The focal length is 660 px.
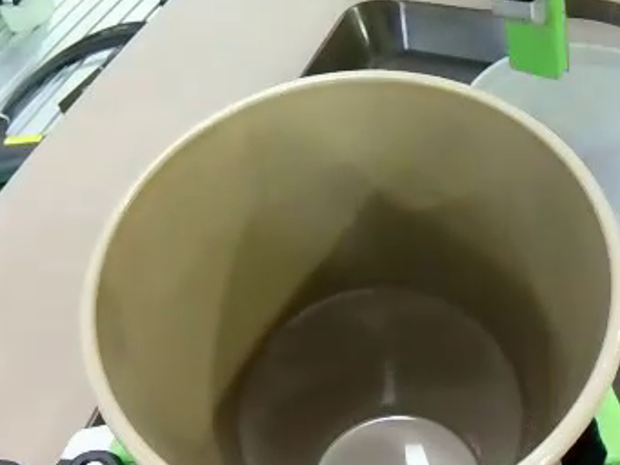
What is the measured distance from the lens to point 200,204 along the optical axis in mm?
131

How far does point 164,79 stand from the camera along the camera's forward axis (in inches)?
15.80

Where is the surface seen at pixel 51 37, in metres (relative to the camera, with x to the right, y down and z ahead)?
(-0.312, -0.226, 0.723)

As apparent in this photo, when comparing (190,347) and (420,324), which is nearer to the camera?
(190,347)

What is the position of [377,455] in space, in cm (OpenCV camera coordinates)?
(1.9, 6.5, 18.5)

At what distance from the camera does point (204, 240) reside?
135 millimetres

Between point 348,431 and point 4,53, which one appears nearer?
point 348,431

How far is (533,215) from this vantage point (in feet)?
0.409

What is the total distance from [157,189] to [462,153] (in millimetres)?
62

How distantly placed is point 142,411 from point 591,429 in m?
0.078

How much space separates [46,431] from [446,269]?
20.2 cm

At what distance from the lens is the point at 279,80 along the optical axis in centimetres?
38.3

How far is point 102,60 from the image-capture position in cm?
67.2

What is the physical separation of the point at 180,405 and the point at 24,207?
0.882ft

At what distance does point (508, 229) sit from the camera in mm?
136

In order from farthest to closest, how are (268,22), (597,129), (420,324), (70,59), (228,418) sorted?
(70,59)
(268,22)
(597,129)
(420,324)
(228,418)

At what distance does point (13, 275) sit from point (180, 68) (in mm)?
168

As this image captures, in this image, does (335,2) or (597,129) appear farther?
(335,2)

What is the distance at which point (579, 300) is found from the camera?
113 mm

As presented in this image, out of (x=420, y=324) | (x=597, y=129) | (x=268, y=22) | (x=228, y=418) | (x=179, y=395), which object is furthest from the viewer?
(x=268, y=22)

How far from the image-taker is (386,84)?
5.08 inches

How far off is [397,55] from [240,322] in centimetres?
26.3

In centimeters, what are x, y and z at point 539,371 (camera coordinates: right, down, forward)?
(5.1, 3.2, 14.0)
